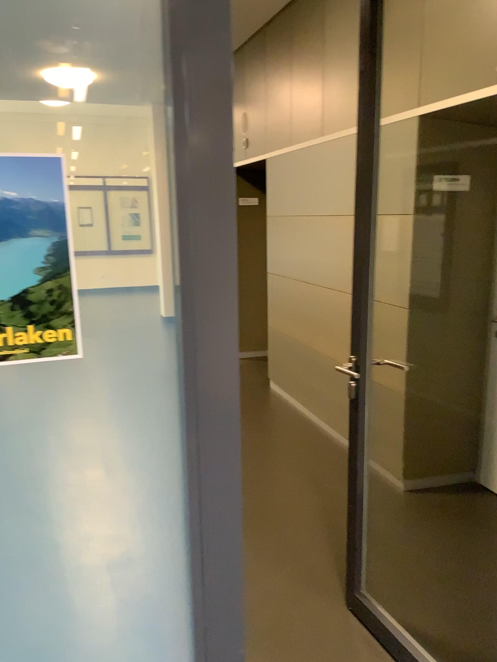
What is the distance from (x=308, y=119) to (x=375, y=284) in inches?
66.6

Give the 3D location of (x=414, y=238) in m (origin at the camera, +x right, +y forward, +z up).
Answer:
(0.90, 2.99, 0.47)

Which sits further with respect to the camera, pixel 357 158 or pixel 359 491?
pixel 359 491

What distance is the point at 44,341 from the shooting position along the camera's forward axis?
812mm

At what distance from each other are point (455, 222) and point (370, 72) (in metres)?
1.34

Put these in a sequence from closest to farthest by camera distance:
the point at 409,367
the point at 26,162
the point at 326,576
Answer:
the point at 26,162 → the point at 326,576 → the point at 409,367

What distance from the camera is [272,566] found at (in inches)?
102

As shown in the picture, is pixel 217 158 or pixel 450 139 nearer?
pixel 217 158

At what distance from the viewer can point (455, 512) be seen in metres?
3.00

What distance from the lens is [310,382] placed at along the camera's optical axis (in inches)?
170

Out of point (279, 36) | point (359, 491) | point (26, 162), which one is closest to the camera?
point (26, 162)

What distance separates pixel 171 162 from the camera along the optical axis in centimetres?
81

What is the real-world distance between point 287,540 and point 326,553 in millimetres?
231

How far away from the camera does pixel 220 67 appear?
0.78m

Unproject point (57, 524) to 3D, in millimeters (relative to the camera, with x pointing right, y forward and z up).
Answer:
(-1020, 2953, -1079)

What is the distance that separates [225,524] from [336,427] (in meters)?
3.16

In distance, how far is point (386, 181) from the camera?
2.93m

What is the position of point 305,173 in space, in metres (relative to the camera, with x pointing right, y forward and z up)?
(0.44, 4.19, 1.14)

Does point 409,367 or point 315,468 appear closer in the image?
point 409,367

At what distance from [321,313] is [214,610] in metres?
3.17

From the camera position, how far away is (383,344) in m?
3.12

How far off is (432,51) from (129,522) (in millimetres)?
2910

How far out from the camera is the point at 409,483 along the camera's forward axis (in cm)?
323
